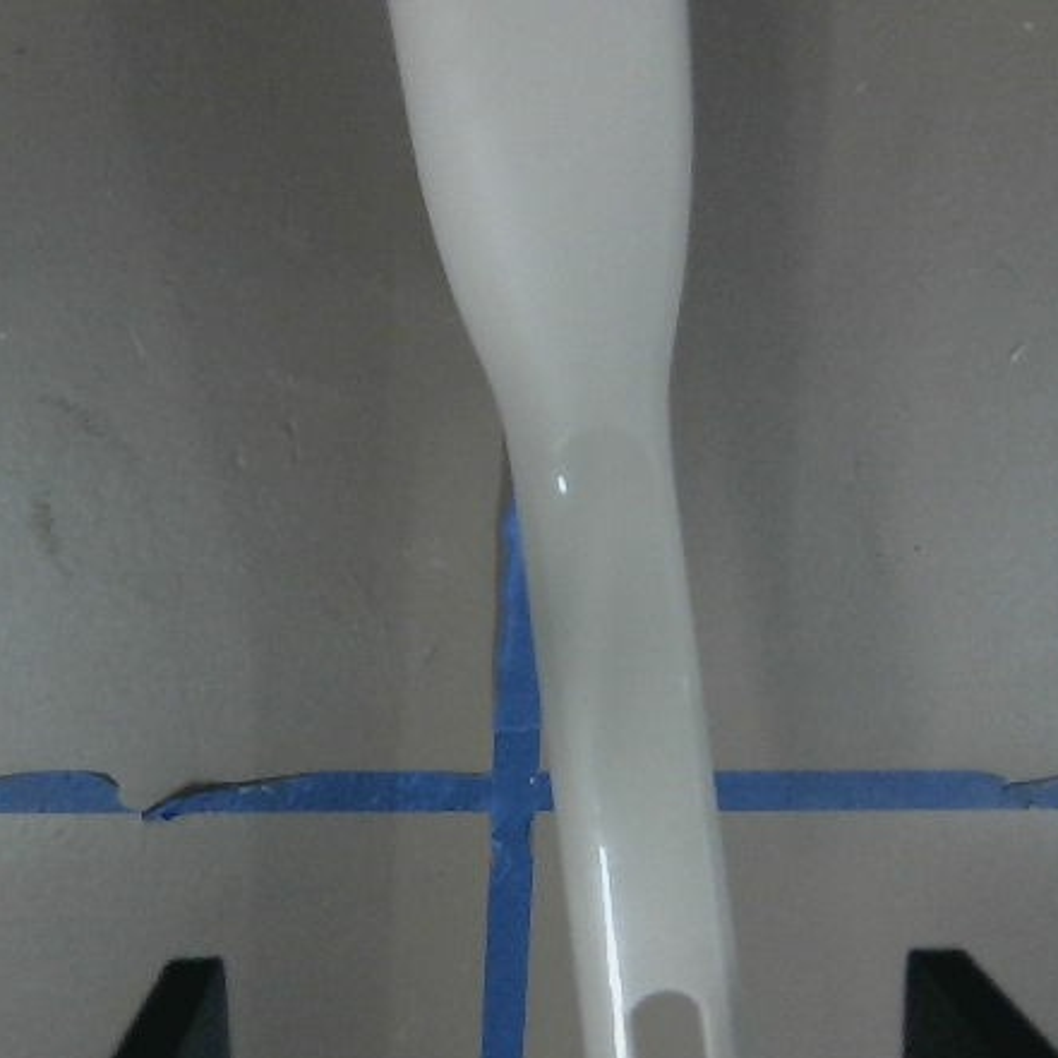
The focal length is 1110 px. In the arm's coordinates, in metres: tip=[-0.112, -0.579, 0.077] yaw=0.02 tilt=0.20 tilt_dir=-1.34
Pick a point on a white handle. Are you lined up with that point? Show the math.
White handle: at (550, 106)
Where the gripper would land: (520, 750)
Offset right in the picture ≈ 0.000 m
Offset up in the picture ≈ 0.120 m
Picture right, in the arm's axes = (cos(yaw), sin(yaw)) = (cos(0.02), sin(0.02)) = (1.000, 0.020)
Picture up, in the arm's axes = (-sin(yaw), cos(yaw)) = (-0.020, 1.000)
Move = offset right * picture right + offset up * picture up = 0.000 * (1.000, 0.020) + 0.120 * (-0.020, 1.000) = (-0.002, 0.120) m
New position = tip + move = (-0.112, -0.579) + (-0.002, 0.120) = (-0.114, -0.459) m
Distance to move = sqrt((-0.002)^2 + 0.120^2) = 0.120 m
Lined up (within 0.02 m)? 0.120 >= 0.02, so no
